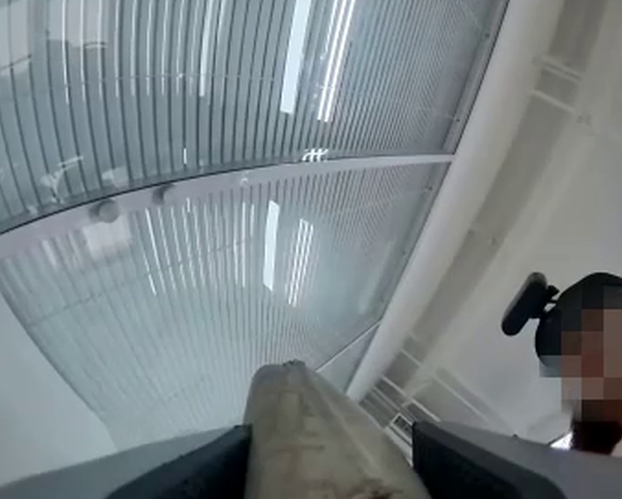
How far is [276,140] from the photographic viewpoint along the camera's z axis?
22.08 inches

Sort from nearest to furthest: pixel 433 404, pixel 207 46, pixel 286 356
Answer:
pixel 207 46 < pixel 286 356 < pixel 433 404

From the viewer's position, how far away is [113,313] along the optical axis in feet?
1.533

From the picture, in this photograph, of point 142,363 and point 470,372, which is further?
point 470,372

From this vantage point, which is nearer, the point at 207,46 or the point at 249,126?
the point at 207,46

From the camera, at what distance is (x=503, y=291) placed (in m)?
2.065

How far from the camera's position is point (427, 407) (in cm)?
300.8

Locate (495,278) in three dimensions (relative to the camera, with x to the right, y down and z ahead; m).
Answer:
(1.588, 0.215, 2.094)

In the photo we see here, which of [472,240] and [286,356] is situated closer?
[286,356]

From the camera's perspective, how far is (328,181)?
28.70 inches

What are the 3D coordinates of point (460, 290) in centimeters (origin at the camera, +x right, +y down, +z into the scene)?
(141.0, 35.4, 238.0)

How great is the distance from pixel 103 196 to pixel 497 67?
1439 mm

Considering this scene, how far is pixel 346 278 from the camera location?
111.2 cm

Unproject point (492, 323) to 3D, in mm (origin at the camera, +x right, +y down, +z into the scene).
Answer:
(1679, 645, 2204)

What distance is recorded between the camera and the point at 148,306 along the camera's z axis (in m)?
0.521

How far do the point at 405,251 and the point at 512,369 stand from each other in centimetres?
192.3

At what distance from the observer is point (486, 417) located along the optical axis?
2408 millimetres

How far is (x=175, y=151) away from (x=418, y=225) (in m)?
1.213

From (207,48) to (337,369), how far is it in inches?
68.35

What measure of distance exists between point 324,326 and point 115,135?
1.044 meters

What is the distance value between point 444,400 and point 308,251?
311.0cm

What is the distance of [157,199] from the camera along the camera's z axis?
422mm

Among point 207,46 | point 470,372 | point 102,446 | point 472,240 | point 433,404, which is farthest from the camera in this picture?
point 433,404
